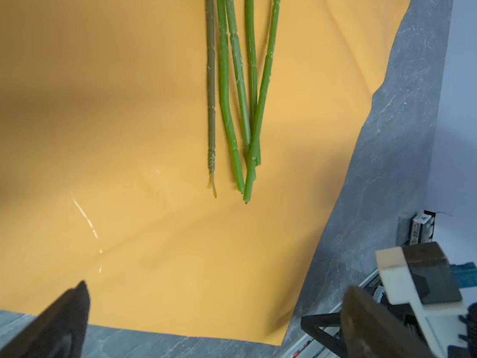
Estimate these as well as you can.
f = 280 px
The side offset from the fingertips to the stem seen at <254, 156> works out to 39 mm right.
From the fingertips, the distance to the paper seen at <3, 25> comes to 131 mm.
The fingertips would come level with the stem seen at <254, 156> after a forward move of 128 mm.
